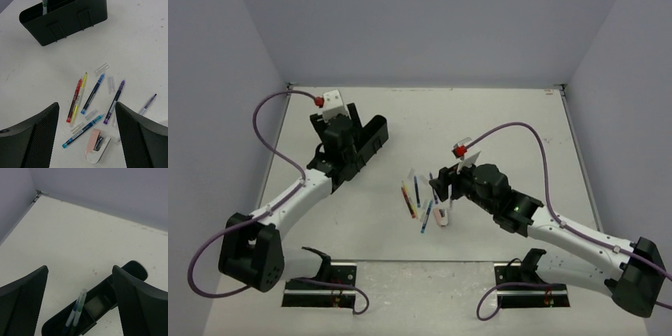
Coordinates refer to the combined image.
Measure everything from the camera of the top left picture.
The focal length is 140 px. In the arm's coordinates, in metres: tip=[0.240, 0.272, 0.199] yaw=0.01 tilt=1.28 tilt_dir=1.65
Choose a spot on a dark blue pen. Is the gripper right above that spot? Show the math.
Dark blue pen: pixel (92, 94)
Where the gripper would land: (105, 123)
Error right in the picture ≈ -0.027 m
Error up in the picture ≈ 0.072 m
Picture right, in the arm's axes = (cos(yaw), sin(yaw)) = (cos(0.01), sin(0.01)) = (1.000, 0.010)
Picture up, in the arm's axes = (-sin(yaw), cos(yaw)) = (-0.010, 1.000)
Move = error right × picture right + error up × picture up = -0.027 × (1.000, 0.010) + 0.072 × (-0.010, 1.000) = (-0.028, 0.072) m
Target = tip + move = (0.240, 0.272) + (-0.028, 0.072) = (0.212, 0.344) m
Distance to move = √((-0.028)² + 0.072²) = 0.077 m
Lined up (within 0.02 m)? 0.077 ≥ 0.02, so no
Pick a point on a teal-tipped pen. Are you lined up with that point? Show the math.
Teal-tipped pen: pixel (82, 131)
Where the gripper would land: (105, 123)
Error right in the picture ≈ -0.053 m
Error up in the picture ≈ -0.015 m
Picture right, in the arm's axes = (cos(yaw), sin(yaw)) = (cos(0.01), sin(0.01)) = (1.000, 0.010)
Picture up, in the arm's axes = (-sin(yaw), cos(yaw)) = (-0.010, 1.000)
Move = error right × picture right + error up × picture up = -0.053 × (1.000, 0.010) + (-0.015) × (-0.010, 1.000) = (-0.053, -0.016) m
Target = tip + move = (0.240, 0.272) + (-0.053, -0.016) = (0.187, 0.256) m
Distance to move = √((-0.053)² + (-0.016)²) = 0.055 m
Lined up (within 0.02 m)? 0.055 ≥ 0.02, so no
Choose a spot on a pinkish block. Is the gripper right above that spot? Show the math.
Pinkish block: pixel (97, 150)
Where the gripper would land: (105, 123)
Error right in the picture ≈ -0.019 m
Error up in the picture ≈ -0.055 m
Picture right, in the arm's axes = (cos(yaw), sin(yaw)) = (cos(0.01), sin(0.01)) = (1.000, 0.010)
Picture up, in the arm's axes = (-sin(yaw), cos(yaw)) = (-0.010, 1.000)
Move = error right × picture right + error up × picture up = -0.019 × (1.000, 0.010) + (-0.055) × (-0.010, 1.000) = (-0.018, -0.055) m
Target = tip + move = (0.240, 0.272) + (-0.018, -0.055) = (0.222, 0.217) m
Distance to move = √((-0.018)² + (-0.055)²) = 0.058 m
Lined up (within 0.02 m)? 0.058 ≥ 0.02, so no
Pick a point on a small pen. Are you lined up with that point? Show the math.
Small pen: pixel (147, 104)
Where the gripper would land: (105, 123)
Error right in the picture ≈ 0.098 m
Error up in the picture ≈ 0.042 m
Picture right, in the arm's axes = (cos(yaw), sin(yaw)) = (cos(0.01), sin(0.01)) = (1.000, 0.010)
Picture up, in the arm's axes = (-sin(yaw), cos(yaw)) = (-0.010, 1.000)
Move = error right × picture right + error up × picture up = 0.098 × (1.000, 0.010) + 0.042 × (-0.010, 1.000) = (0.098, 0.043) m
Target = tip + move = (0.240, 0.272) + (0.098, 0.043) = (0.338, 0.315) m
Distance to move = √(0.098² + 0.043²) = 0.107 m
Lined up (within 0.02 m)? 0.107 ≥ 0.02, so no
